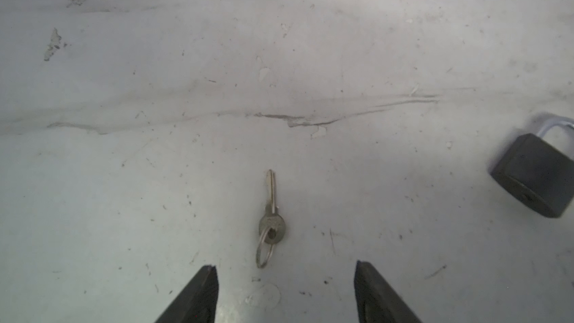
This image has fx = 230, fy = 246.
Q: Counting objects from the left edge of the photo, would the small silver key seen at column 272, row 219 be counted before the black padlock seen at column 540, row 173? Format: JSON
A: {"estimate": "yes"}
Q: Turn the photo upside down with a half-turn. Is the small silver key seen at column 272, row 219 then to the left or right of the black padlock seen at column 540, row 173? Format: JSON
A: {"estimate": "right"}
